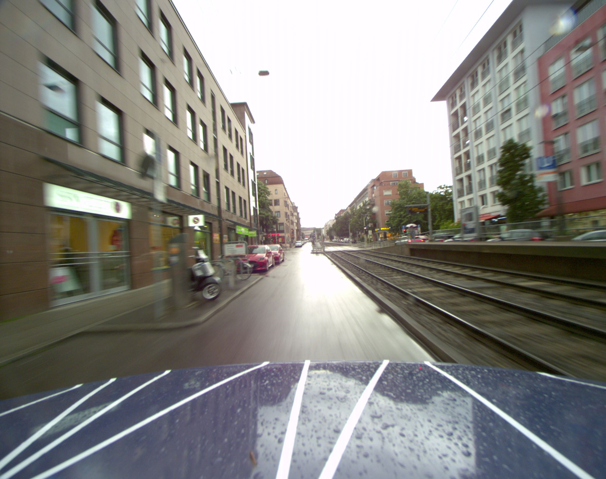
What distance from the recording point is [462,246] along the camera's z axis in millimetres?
11883

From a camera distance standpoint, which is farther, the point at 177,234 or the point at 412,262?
the point at 412,262

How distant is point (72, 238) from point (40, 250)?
29.7ft

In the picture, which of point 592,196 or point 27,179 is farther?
point 592,196

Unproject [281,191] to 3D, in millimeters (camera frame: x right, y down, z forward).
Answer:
(-5923, -12935, 63939)

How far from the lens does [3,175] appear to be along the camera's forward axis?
204 inches

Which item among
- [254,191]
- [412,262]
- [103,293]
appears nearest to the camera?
[103,293]

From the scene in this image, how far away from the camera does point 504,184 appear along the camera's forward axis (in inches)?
754

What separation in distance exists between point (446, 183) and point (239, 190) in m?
34.0

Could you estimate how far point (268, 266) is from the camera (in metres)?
13.1

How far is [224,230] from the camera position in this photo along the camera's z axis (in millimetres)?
17888

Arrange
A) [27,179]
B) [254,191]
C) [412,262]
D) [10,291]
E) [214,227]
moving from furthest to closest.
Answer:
[254,191] > [214,227] > [412,262] > [27,179] > [10,291]

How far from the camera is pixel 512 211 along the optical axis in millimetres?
18404

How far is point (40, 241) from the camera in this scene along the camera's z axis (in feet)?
18.9

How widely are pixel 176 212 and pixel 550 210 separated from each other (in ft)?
87.5

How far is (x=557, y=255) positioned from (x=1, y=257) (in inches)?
571

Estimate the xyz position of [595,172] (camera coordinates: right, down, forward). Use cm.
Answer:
(2104, -481, 1635)

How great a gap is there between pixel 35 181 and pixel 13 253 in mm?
1791

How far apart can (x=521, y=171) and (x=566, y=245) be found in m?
19.4

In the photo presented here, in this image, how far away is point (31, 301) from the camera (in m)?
5.47

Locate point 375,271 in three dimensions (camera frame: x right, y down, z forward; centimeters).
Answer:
(376, 169, 1200)

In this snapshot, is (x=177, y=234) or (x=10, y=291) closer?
(x=10, y=291)

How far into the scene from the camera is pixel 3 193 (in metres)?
5.15
